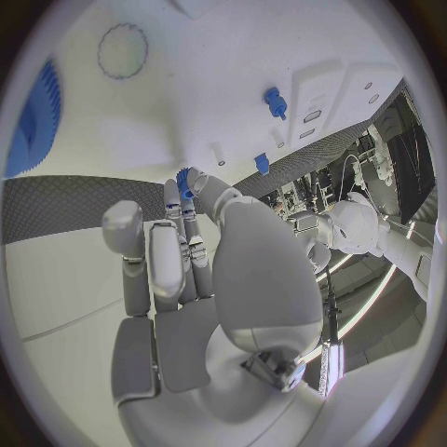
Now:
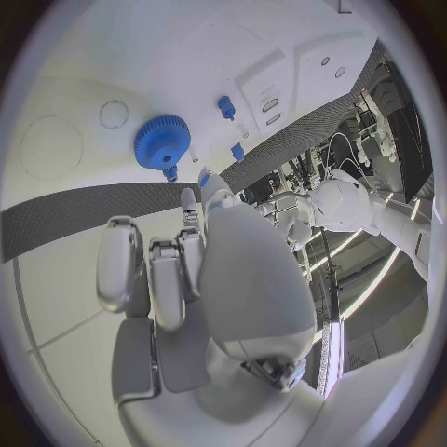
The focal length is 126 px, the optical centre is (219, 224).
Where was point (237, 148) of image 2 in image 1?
[262, 159]
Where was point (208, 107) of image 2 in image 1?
[254, 95]
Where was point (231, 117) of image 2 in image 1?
[282, 115]
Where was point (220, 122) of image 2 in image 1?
[258, 121]
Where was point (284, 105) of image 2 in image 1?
[322, 120]
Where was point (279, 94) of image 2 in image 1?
[324, 107]
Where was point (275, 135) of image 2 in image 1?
[297, 151]
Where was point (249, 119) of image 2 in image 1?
[285, 127]
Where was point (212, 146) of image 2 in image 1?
[239, 151]
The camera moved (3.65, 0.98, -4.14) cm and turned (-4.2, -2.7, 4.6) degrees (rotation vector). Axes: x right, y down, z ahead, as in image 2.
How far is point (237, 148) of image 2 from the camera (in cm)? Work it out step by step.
Same point in image 1: (262, 159)
Lens distortion: too large to triangulate
Depth ≈ 21.0 cm
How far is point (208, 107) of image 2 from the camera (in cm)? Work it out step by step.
Same point in image 1: (254, 95)
Lens distortion: too large to triangulate
Depth ≈ 11.2 cm
